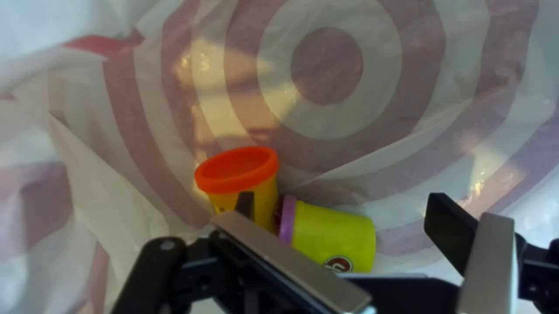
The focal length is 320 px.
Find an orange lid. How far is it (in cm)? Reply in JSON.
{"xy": [243, 166], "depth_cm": 19.9}
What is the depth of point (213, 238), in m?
0.110
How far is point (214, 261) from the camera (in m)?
0.108
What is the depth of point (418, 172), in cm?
19.4
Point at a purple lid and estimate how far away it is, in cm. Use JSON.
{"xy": [290, 199], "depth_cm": 19.1}
